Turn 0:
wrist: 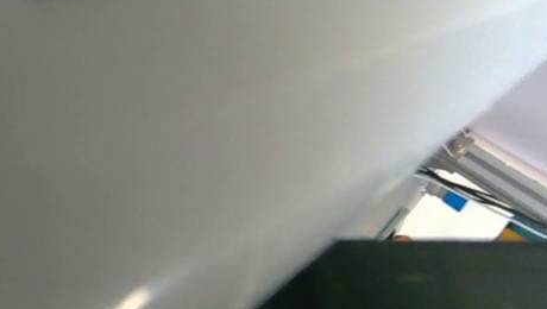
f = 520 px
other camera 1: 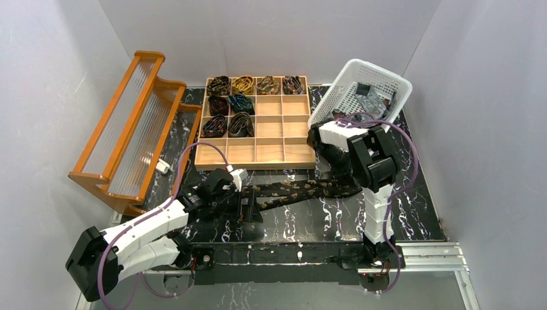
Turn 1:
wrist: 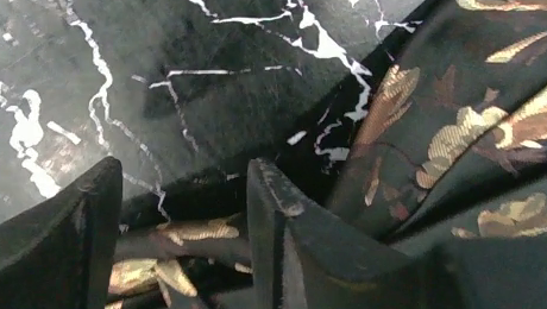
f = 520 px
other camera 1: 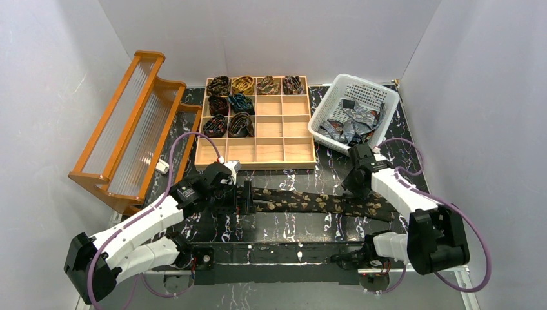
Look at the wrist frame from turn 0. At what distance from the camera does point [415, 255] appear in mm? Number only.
36

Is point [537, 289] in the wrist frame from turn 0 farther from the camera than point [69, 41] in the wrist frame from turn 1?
no

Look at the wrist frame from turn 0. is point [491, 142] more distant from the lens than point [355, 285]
yes

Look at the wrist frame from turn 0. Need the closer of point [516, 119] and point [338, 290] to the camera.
point [338, 290]

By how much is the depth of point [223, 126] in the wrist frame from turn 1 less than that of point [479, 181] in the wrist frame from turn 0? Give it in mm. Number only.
478

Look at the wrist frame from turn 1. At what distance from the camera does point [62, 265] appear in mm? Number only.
101

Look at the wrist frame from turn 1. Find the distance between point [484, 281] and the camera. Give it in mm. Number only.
44

